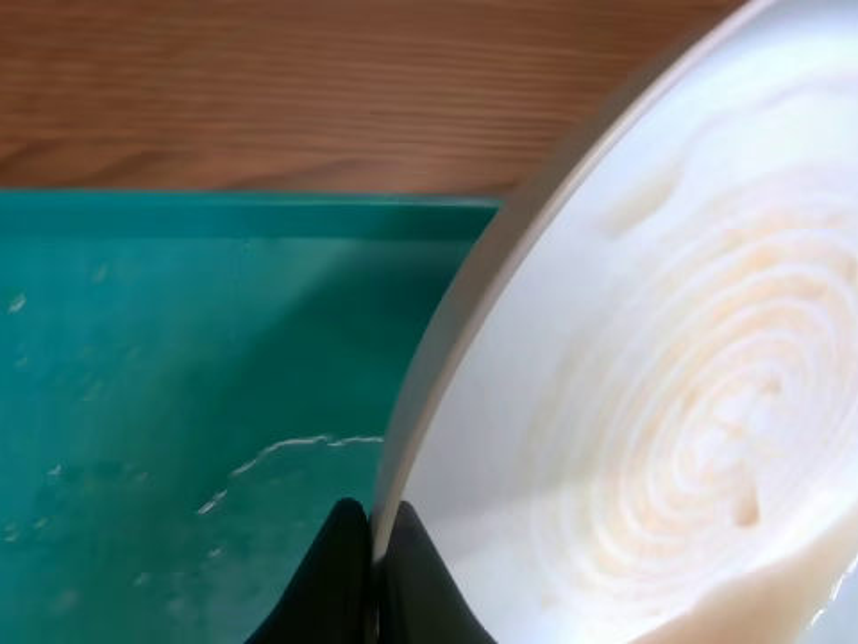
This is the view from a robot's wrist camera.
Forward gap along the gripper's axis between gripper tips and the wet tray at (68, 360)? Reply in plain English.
0.131 meters in the pointing direction.

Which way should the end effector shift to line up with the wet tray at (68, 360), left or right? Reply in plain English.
Confirmed: left.

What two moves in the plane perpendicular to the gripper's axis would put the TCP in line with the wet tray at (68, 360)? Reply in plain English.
Move the gripper 0.122 meters to the left and 0.043 meters down.

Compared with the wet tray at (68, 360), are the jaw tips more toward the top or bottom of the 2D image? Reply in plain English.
The jaw tips are nearer the bottom of the 2D image than the wet tray at (68, 360).

